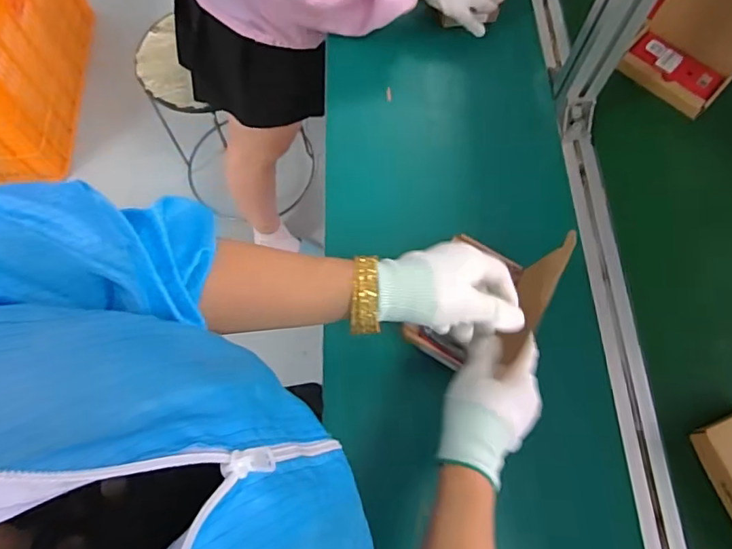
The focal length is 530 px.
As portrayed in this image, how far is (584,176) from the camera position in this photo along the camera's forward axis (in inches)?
26.23

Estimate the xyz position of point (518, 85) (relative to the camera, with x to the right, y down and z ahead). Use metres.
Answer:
(0.210, -0.262, 0.703)

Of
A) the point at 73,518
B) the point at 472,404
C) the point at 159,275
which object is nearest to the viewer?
the point at 73,518

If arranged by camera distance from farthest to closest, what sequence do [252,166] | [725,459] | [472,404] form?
[252,166] → [725,459] → [472,404]

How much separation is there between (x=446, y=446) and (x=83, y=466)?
1.053 feet

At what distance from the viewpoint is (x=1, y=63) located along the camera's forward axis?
1299 millimetres

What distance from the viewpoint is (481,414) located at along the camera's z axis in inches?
16.91

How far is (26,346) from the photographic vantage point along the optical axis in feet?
0.677

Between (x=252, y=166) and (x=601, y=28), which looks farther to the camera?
(x=252, y=166)

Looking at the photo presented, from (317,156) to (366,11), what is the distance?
0.920 metres

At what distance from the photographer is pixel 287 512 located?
0.225 m

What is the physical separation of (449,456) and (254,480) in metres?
0.240

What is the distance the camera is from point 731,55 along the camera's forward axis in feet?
2.252

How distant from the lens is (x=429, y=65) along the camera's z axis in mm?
728

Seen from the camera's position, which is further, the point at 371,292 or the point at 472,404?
the point at 472,404

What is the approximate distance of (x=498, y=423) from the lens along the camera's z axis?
0.431 meters

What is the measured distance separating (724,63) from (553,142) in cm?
27.4

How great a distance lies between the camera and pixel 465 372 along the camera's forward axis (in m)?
0.470

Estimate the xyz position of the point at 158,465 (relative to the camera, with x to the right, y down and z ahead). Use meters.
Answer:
(-0.066, 0.060, 0.176)

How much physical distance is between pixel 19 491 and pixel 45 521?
3.7cm

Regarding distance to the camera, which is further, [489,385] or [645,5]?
[645,5]

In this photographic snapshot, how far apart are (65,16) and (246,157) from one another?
1.005 metres

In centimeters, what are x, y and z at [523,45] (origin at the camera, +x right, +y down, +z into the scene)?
(22.1, -32.1, 70.9)
